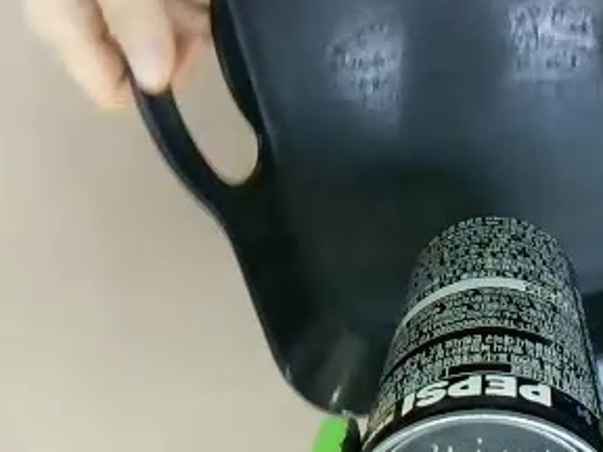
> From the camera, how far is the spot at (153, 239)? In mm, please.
Roughly 529 mm.
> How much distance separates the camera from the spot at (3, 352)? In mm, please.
Roughly 580 mm.
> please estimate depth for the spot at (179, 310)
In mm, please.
Roughly 542 mm.
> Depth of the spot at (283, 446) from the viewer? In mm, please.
Roughly 565 mm.
